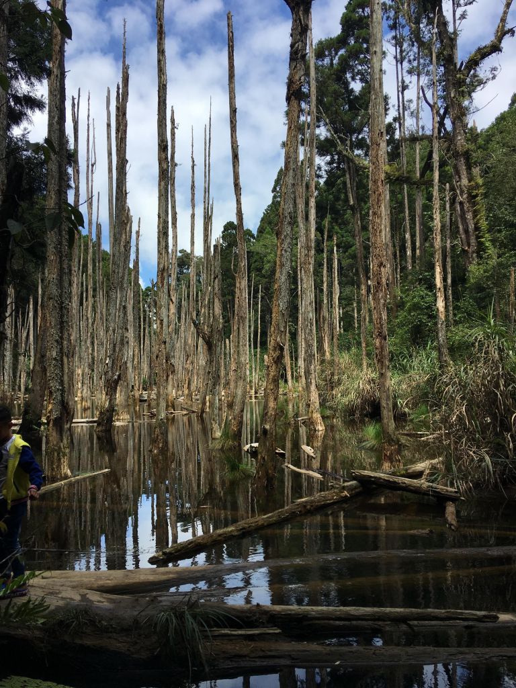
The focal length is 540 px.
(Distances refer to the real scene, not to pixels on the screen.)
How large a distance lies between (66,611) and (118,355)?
12.4m

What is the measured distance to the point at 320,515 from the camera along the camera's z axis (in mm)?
6855

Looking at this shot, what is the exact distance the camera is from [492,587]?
427cm

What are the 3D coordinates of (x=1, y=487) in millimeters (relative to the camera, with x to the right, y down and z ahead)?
(-1781, 997, 3719)

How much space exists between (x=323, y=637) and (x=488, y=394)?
4.71 m

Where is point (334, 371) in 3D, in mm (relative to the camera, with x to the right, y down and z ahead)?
(2934, 1047, 20594)

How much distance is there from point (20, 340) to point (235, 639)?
22755mm

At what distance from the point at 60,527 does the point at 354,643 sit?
4225 millimetres

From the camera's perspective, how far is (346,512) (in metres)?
6.99

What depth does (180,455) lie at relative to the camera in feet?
40.1

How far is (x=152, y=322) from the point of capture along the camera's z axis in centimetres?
3106

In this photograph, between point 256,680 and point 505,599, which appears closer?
point 256,680

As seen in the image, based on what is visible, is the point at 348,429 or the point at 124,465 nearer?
the point at 124,465

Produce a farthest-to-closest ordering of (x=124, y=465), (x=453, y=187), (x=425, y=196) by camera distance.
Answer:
1. (x=425, y=196)
2. (x=453, y=187)
3. (x=124, y=465)

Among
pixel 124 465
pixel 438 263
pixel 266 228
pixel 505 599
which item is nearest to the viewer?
pixel 505 599

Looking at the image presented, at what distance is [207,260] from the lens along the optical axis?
63.7 feet

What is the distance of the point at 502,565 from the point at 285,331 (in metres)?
4.74

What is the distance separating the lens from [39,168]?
15578 millimetres

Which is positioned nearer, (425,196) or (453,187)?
(453,187)

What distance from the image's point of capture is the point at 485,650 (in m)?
3.16

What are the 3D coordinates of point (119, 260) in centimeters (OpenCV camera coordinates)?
(-394, -238, 1522)

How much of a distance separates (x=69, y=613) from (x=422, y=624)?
2.17 metres

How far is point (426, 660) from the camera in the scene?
3.10 metres
